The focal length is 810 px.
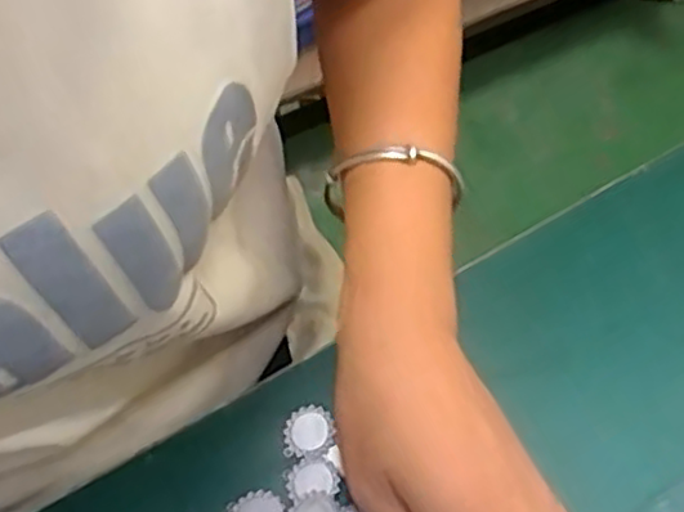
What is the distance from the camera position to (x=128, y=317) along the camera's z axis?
0.247 metres

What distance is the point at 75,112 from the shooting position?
203 mm

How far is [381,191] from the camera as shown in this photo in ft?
1.147

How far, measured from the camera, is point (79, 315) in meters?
0.233

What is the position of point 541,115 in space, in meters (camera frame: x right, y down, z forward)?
(0.339, -0.238, 1.332)

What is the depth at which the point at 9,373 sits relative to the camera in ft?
0.768

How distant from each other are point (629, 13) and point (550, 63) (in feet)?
0.725

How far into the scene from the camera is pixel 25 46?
0.196 metres

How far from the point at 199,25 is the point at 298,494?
0.193 meters

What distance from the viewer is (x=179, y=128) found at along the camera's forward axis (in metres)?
0.225

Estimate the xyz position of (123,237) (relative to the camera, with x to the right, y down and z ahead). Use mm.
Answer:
(-58, -5, 224)

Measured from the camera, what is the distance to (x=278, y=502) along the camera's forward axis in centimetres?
32.9

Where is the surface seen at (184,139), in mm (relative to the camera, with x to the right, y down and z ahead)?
(-42, -32, 227)

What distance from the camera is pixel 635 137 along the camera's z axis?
4.274ft

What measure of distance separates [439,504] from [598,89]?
1.230 meters

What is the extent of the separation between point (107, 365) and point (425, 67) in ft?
0.631
